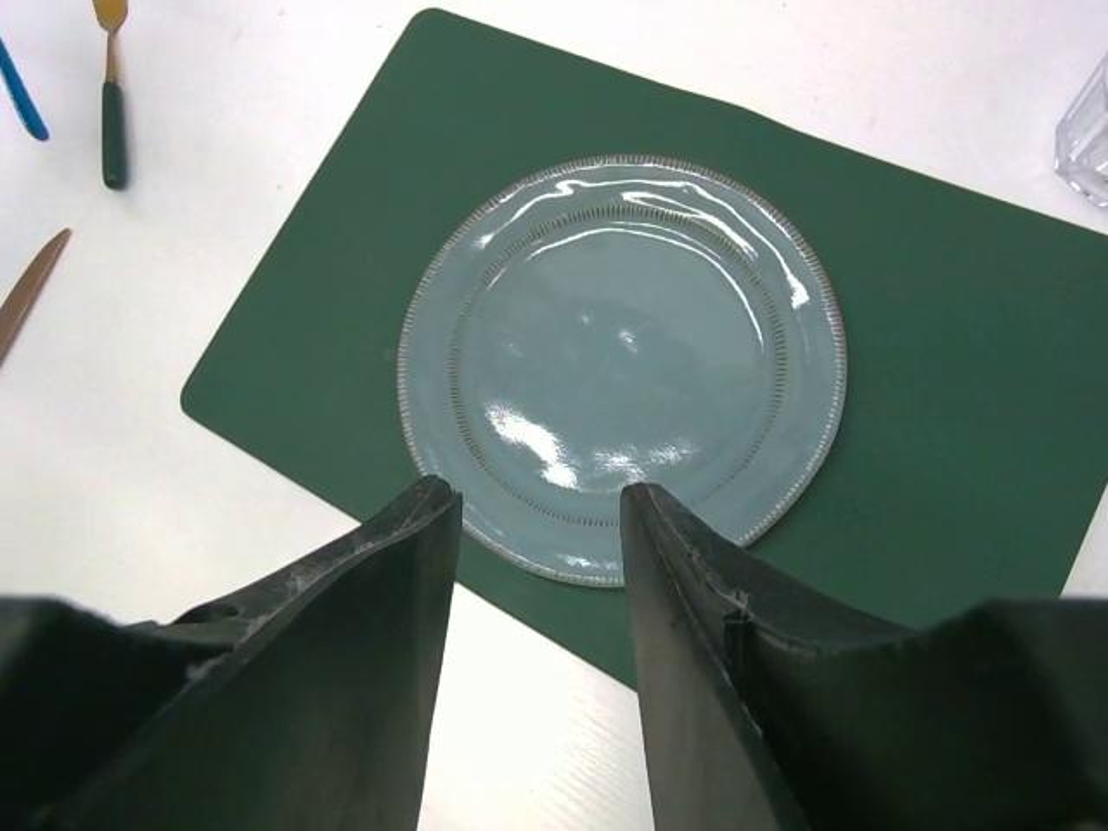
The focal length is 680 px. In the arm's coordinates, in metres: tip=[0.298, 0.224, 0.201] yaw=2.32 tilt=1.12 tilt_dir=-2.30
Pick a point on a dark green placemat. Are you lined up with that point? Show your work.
Dark green placemat: pixel (953, 497)
Spot straight below the gripper: (612, 540)
Gap right in the image: about 0.156 m
Gap up in the image: about 0.018 m
Image right, in the arm's axes = (cos(yaw), sin(yaw)) = (cos(2.32), sin(2.32)) = (-0.681, 0.732)
Image up, in the arm's axes = (-sin(yaw), cos(yaw)) = (-0.732, -0.681)
Move = gap right * image right + gap up * image up = 0.156 * (-0.681, 0.732) + 0.018 * (-0.732, -0.681) = (-0.119, 0.102) m
Target = tip + move = (0.298, 0.224) + (-0.119, 0.102) = (0.179, 0.326) m
Length of the move = sqrt((-0.119)^2 + 0.102^2) = 0.157 m
Lined up (within 0.02 m)? 0.157 >= 0.02, so no
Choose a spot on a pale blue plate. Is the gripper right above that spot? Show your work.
Pale blue plate: pixel (625, 324)
Spot straight below the gripper: (612, 540)
Gap right in the image: about 0.008 m
Gap up in the image: about 0.110 m
Image right, in the arm's axes = (cos(yaw), sin(yaw)) = (cos(2.32), sin(2.32)) = (-0.681, 0.732)
Image up, in the arm's axes = (-sin(yaw), cos(yaw)) = (-0.732, -0.681)
Move = gap right * image right + gap up * image up = 0.008 * (-0.681, 0.732) + 0.110 * (-0.732, -0.681) = (-0.086, -0.069) m
Target = tip + move = (0.298, 0.224) + (-0.086, -0.069) = (0.212, 0.155) m
Length of the move = sqrt((-0.086)^2 + (-0.069)^2) = 0.110 m
Lined up (within 0.02 m)? 0.110 >= 0.02, so no
